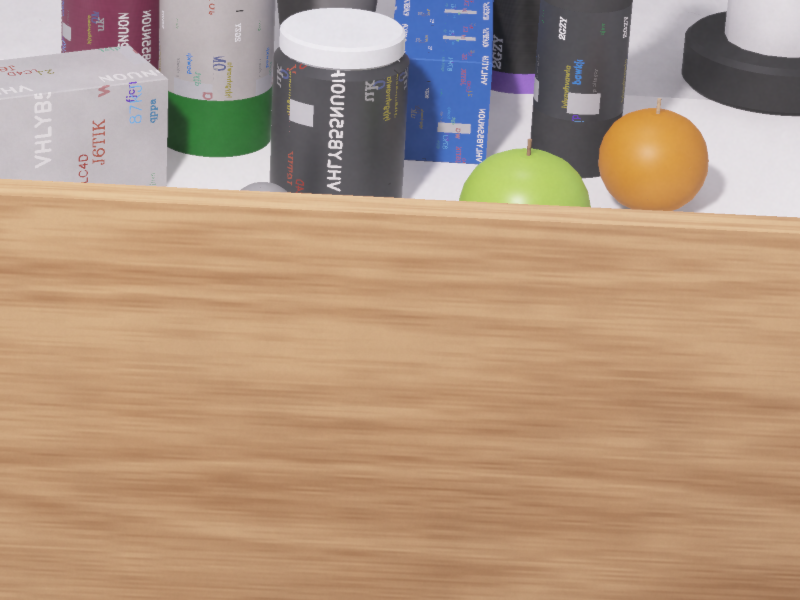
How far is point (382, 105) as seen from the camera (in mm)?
1745

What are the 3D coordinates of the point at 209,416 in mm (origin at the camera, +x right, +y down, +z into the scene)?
(-92, 56, 1369)

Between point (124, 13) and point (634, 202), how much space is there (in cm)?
36.7

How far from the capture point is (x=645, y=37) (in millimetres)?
2134

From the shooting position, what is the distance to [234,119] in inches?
73.27

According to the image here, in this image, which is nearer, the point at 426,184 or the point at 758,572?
the point at 758,572

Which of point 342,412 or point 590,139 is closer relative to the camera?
point 342,412

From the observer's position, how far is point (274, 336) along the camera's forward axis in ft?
4.43

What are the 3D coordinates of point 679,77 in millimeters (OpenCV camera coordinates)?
(203, -162, 2058)

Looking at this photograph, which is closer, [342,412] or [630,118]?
[342,412]

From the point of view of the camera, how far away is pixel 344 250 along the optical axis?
1.33 meters

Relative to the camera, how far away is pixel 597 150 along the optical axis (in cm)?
186.3

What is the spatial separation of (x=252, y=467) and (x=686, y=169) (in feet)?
1.66

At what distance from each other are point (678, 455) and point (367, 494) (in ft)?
0.50

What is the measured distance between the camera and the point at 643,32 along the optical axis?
7.035 feet

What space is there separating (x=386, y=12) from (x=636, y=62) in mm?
203

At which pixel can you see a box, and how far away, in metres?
[447, 78], 1.856 metres

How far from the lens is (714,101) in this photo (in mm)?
2013
